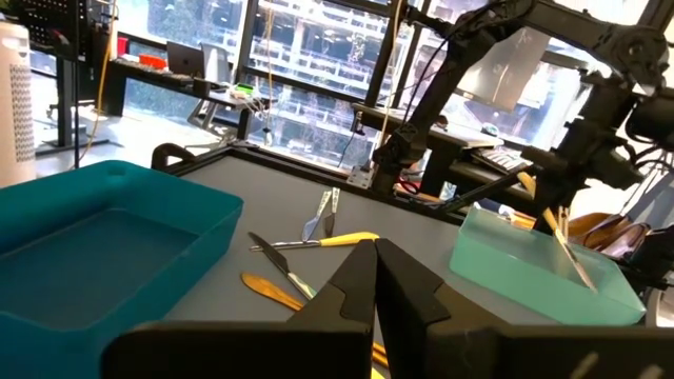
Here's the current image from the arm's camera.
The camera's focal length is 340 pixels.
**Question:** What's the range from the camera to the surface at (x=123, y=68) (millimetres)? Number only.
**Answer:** 2107

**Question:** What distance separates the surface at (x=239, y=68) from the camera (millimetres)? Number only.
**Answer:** 3454

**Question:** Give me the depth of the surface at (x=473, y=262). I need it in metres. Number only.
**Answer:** 0.526

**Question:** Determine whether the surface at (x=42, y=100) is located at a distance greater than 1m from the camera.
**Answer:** yes

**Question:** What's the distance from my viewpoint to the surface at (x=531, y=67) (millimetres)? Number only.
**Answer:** 1331

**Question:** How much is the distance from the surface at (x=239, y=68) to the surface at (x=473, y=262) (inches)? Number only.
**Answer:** 136.1

